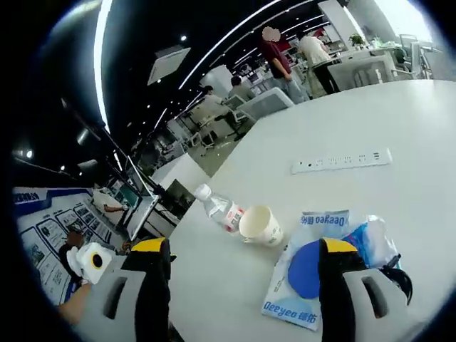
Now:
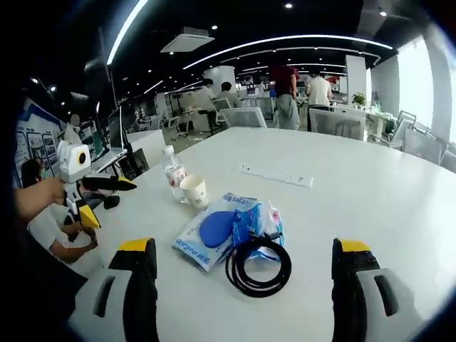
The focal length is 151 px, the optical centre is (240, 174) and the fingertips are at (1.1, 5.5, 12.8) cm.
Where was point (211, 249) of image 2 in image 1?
[312, 300]
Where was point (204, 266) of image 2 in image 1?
[311, 326]
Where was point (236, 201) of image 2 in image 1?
[322, 222]
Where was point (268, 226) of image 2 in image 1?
[387, 255]
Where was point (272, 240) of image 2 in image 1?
[392, 268]
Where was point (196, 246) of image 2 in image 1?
[292, 304]
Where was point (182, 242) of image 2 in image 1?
[272, 306]
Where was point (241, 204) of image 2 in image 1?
[329, 224]
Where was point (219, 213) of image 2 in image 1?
[306, 247]
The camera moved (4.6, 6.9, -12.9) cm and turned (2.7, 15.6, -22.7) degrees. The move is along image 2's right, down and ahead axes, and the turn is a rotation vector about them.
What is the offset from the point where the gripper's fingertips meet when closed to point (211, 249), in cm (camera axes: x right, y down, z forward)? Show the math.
Match in image 1: (312, 300)
Lens distortion: too large to triangulate
Depth by eye: about 29.0 cm
Right of the camera: about -6.3 cm
Down from the camera: about 16.1 cm
Offset = (right, down, depth) - fingertips = (-6.3, 16.1, 29.0) - (1.1, 5.5, 12.8) = (-7.4, 10.6, 16.2) cm
Between the fingers? no
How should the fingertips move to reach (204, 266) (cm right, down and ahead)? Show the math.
Match in image 1: (311, 326)
Lens distortion: too large to triangulate
Depth by eye: about 24.7 cm
Right of the camera: about -7.0 cm
Down from the camera: about 17.7 cm
Offset = (right, down, depth) - fingertips = (-7.0, 17.7, 24.7) - (1.1, 5.5, 12.8) = (-8.1, 12.2, 11.9) cm
Between the fingers? no
